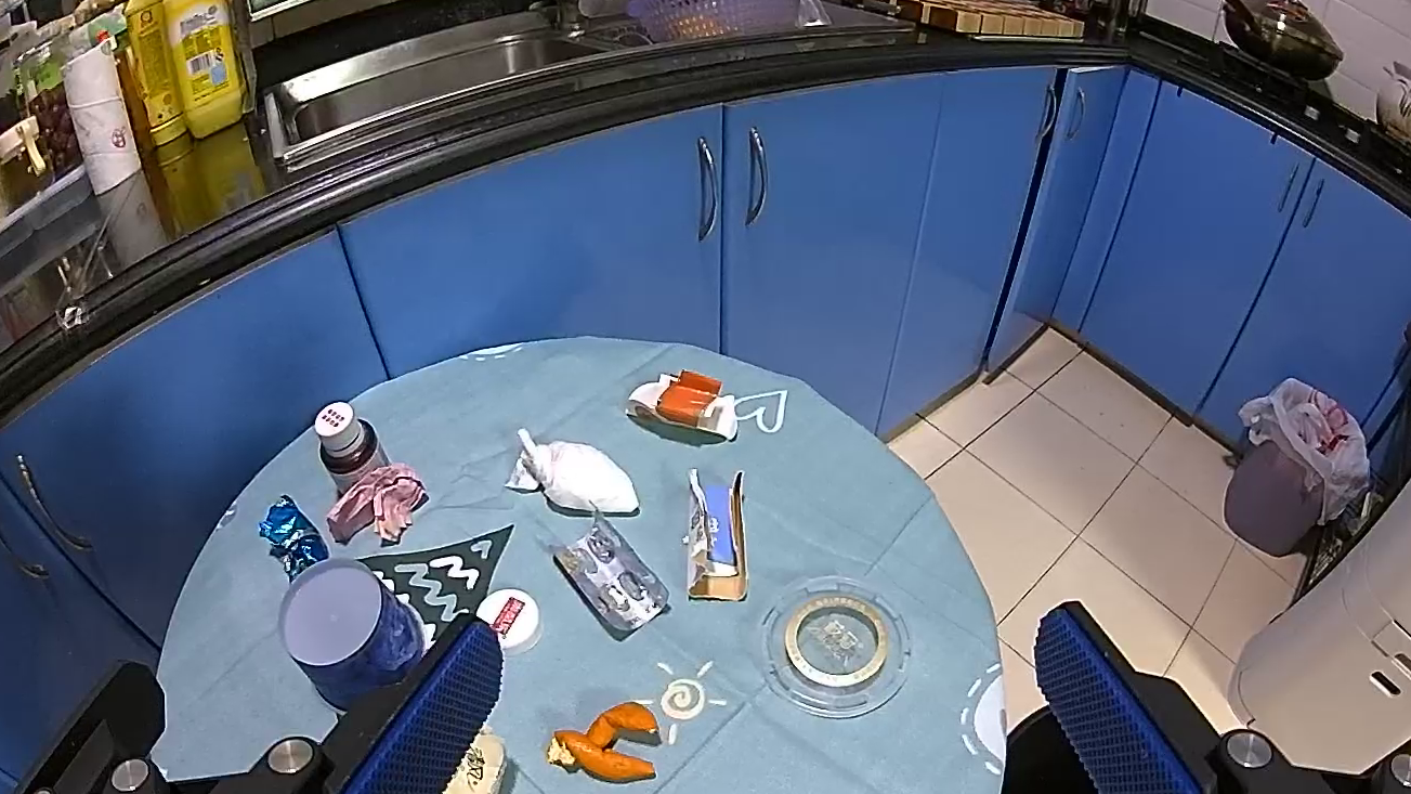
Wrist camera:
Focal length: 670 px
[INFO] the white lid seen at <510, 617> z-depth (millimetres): 347
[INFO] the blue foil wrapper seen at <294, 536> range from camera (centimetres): 35
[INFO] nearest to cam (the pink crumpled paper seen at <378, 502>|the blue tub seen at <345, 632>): blue tub
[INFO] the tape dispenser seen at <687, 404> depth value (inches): 18
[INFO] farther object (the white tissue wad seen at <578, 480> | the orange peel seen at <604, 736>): white tissue wad
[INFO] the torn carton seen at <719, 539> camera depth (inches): 16
